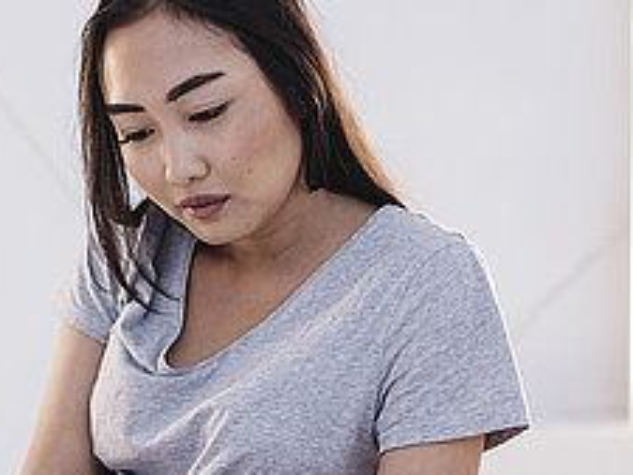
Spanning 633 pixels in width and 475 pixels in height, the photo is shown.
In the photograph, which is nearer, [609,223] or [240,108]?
[240,108]

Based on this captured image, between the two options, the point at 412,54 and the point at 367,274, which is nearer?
the point at 367,274

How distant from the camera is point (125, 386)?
4.32ft

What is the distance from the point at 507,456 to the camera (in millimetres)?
2530

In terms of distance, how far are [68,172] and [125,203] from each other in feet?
4.15

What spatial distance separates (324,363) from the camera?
1.22 meters

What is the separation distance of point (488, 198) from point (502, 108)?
0.17m

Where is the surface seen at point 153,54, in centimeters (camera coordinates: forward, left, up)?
(124, 14, 16)

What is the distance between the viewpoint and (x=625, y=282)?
8.96ft

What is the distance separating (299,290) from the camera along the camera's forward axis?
129 centimetres

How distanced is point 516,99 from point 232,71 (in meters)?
1.54

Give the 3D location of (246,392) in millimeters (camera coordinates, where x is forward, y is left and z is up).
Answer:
(1230, 62, -136)

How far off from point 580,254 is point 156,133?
160cm

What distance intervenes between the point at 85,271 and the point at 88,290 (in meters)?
0.03

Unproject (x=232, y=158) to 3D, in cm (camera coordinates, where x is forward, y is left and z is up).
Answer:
(124, 7, 7)

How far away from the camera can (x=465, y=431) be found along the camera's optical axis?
1170 mm

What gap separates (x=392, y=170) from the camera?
2.72 metres

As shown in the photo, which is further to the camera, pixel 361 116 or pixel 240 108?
pixel 361 116

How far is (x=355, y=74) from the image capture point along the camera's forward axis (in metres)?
2.69

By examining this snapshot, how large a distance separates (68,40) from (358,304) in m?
1.54

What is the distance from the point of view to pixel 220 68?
4.04ft
